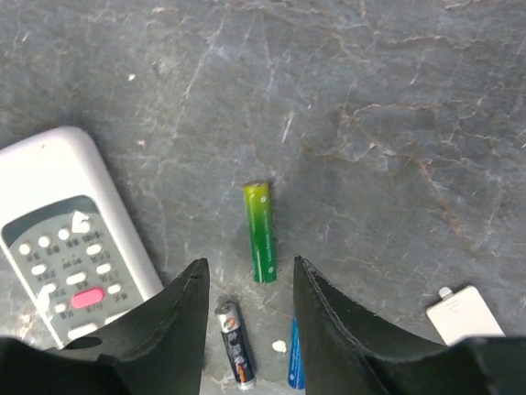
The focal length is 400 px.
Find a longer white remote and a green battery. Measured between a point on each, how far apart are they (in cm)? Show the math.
Longer white remote: at (41, 190), depth ≈ 15.7 cm
Green battery: at (255, 188), depth ≈ 15.9 cm
Gap across the image ≈ 8.5 cm
Depth gap = 15.9 − 15.7 = 0.2 cm
Straight-line distance = √(gap across the image² + depth gap²) = √(8.5² + 0.2²) = 8.5 cm
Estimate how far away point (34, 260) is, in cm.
16.5
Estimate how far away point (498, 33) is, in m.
0.147
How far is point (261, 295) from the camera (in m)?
0.183
